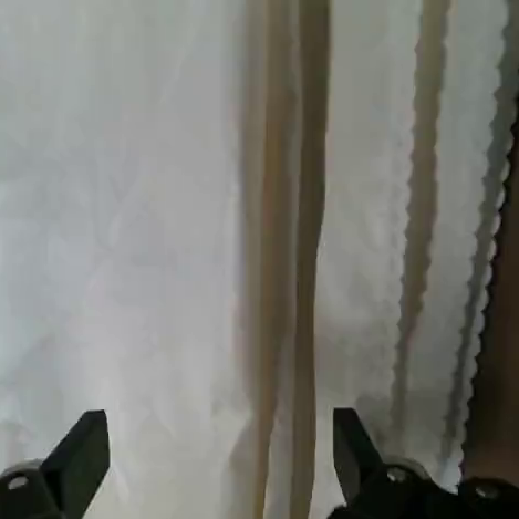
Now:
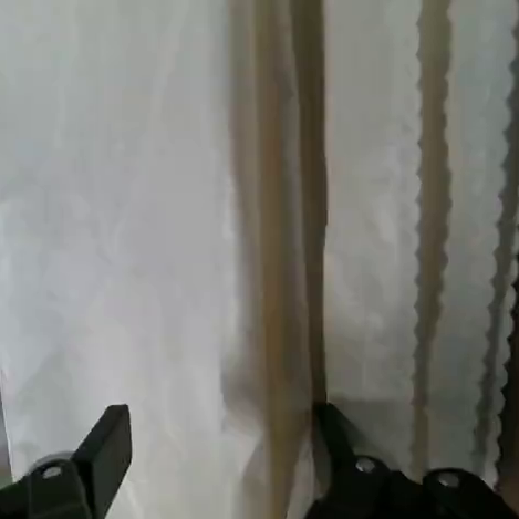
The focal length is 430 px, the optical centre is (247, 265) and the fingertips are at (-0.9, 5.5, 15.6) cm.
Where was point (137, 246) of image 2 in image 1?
[137, 237]
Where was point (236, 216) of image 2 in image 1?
[237, 212]
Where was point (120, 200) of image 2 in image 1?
[121, 192]
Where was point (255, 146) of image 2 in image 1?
[259, 148]
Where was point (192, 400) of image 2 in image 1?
[184, 387]
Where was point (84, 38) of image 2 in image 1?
[94, 33]
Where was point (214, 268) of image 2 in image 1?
[213, 260]
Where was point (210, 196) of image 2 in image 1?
[213, 192]
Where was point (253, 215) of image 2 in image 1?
[254, 212]
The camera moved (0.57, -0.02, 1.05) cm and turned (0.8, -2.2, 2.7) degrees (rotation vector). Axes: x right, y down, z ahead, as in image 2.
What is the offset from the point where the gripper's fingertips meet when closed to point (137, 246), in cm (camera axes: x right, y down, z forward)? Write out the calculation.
In image 1: (137, 237)
Lens distortion: small
Corrected for the turn = (137, 237) rotated by (-0.8, 2.2, -2.7) degrees = (153, 248)
Parallax in x = 153 - 137 = 16 px
Pixels from centre = 153 - 247 = -94 px
Depth = (focal length · move right - pixels from centre · move ahead) / parallax = (430 · 0.57 - (-94) · 1.05) / 16 = (245.1 - (-98.7)) / 16 = 343.8 / 16 = 21.5 cm
Right of the camera = (x - centre x) · depth / focal length = (137 - 247) · 21.5 / 430 = -5.5 cm
Down from the camera = (y - centre y) · depth / focal length = (246 - 265) · 21.5 / 430 = -0.9 cm
From the fingertips = (right, down, depth) - fingertips = (-5.5, -0.9, 21.5) - (-0.9, 5.5, 15.6) = (-4.6, -6.4, 5.9) cm
If I closed now, would that point be between the fingertips? no
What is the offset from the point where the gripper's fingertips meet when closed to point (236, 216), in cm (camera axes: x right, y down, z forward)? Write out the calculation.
In image 1: (237, 212)
Lens distortion: small
Corrected for the turn = (237, 212) rotated by (-0.8, 2.2, -2.7) degrees = (251, 218)
Parallax in x = 251 - 236 = 15 px
Pixels from centre = 251 - 247 = 4 px
Depth = (focal length · move right - pixels from centre · move ahead) / parallax = (430 · 0.57 - 4 · 1.05) / 15 = (245.1 - 4.2) / 15 = 240.9 / 15 = 16.1 cm
Right of the camera = (x - centre x) · depth / focal length = (236 - 247) · 16.1 / 430 = -0.4 cm
Down from the camera = (y - centre y) · depth / focal length = (216 - 265) · 16.1 / 430 = -1.8 cm
From the fingertips = (right, down, depth) - fingertips = (-0.4, -1.8, 16.1) - (-0.9, 5.5, 15.6) = (0.5, -7.3, 0.5) cm
If I closed now, would that point be between the fingertips? no
